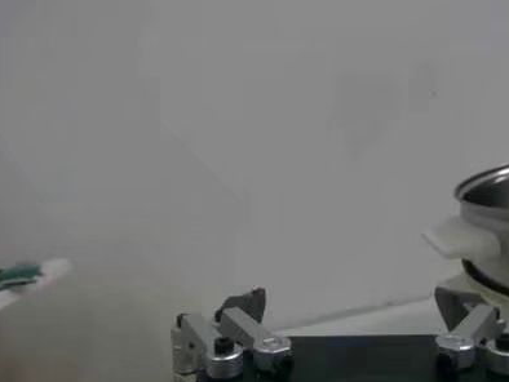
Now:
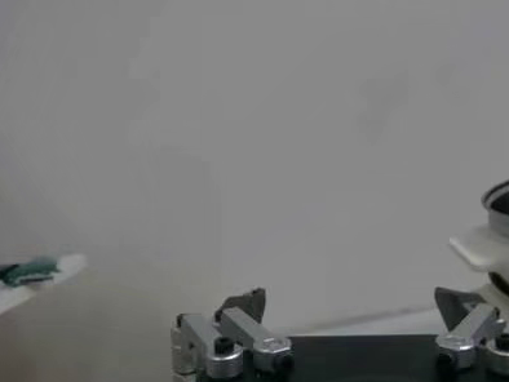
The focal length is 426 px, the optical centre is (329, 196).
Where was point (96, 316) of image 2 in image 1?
[82, 319]
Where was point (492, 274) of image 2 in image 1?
[465, 262]
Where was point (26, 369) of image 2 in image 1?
[12, 375]
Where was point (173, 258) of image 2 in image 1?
[158, 259]
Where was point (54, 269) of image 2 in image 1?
[38, 272]
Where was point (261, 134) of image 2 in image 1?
[242, 133]
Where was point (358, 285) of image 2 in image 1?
[342, 280]
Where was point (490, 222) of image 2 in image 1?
[461, 212]
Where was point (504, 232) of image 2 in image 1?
[474, 221]
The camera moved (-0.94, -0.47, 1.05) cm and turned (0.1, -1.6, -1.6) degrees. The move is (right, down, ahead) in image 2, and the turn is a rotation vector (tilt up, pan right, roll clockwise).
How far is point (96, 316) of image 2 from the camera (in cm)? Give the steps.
Match in image 1: (82, 319)
Lens distortion: small
With the camera's turn undone = (82, 319) rotated by (-0.1, 1.6, 1.6) degrees = (94, 311)
Shift in y = 311 - 316 = -5 px, too small to triangulate
Estimated depth: about 69.1 cm
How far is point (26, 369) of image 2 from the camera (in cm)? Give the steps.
Match in image 1: (12, 375)
Lens distortion: small
With the camera's turn undone = (12, 375) rotated by (-0.1, 1.6, 1.6) degrees = (25, 364)
Shift in y = 364 - 369 = -5 px, too small to triangulate
Estimated depth: about 70.5 cm
